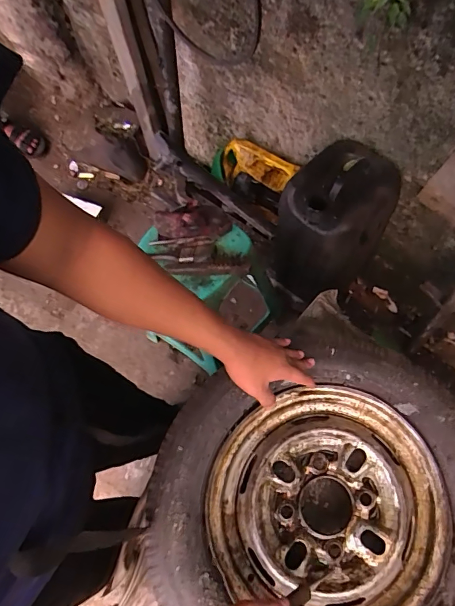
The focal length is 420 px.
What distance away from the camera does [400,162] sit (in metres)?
0.992

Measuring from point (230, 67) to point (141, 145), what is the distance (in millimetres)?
549

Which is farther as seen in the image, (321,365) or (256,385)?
(321,365)

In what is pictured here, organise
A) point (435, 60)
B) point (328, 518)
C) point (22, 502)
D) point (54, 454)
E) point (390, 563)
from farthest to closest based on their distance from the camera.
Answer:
point (435, 60) > point (328, 518) > point (390, 563) > point (54, 454) > point (22, 502)

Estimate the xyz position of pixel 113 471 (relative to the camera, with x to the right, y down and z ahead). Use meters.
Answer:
(-0.319, 0.490, 1.259)

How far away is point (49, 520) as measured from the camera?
39.5cm

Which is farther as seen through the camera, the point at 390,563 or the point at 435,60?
the point at 435,60

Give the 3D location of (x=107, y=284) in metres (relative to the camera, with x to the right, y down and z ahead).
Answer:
(-0.114, -0.018, 0.433)

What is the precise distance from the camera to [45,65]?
5.345 feet

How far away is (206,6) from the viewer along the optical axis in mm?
1030

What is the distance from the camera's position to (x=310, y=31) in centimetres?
89.9

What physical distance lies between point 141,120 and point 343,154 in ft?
2.808

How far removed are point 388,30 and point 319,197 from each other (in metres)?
0.348

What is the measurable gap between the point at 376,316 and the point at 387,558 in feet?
2.701

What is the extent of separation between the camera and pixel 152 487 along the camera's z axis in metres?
0.613

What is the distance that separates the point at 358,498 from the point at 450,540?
127 millimetres

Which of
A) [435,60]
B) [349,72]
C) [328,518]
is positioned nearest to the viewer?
[328,518]

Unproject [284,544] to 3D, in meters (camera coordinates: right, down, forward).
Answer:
(0.080, 0.330, 0.564)

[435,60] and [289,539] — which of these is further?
[435,60]

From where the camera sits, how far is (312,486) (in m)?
0.680

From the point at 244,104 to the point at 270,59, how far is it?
7.71 inches

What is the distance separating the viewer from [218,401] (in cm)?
63.7

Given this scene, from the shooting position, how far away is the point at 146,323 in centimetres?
47.6
